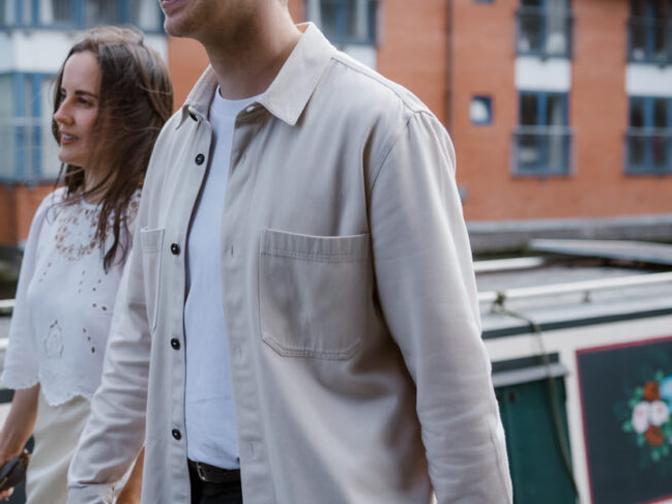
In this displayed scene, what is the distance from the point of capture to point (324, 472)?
1613 mm

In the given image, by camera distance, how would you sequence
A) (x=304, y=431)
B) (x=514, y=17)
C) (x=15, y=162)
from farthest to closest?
(x=514, y=17), (x=15, y=162), (x=304, y=431)

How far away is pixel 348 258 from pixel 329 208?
0.24 ft

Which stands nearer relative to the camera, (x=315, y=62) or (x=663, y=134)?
(x=315, y=62)

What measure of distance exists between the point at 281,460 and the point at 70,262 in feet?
3.43

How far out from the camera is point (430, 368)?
5.27 ft

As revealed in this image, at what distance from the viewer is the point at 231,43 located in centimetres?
177

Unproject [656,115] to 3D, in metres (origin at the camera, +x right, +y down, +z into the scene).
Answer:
(6.91, -2.95, 26.35)

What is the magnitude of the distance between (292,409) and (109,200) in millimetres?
1015

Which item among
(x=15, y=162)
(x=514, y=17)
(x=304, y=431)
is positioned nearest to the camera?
(x=304, y=431)

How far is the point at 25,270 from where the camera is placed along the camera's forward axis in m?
2.66

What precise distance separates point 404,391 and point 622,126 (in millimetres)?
24848

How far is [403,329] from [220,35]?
0.51 metres

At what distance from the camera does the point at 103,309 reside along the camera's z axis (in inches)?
95.5

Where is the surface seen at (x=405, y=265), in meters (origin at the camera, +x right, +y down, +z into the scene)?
(0.09, 0.02, 1.62)

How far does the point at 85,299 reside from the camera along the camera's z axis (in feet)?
8.03

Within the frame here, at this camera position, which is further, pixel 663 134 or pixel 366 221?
pixel 663 134

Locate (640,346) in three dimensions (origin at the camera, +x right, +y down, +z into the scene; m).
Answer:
(1.27, 0.39, 5.09)

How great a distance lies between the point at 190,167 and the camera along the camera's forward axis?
185cm

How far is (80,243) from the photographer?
2.51 m

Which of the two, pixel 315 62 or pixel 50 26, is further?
pixel 50 26

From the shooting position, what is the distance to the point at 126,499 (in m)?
2.16

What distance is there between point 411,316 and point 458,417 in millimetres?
148
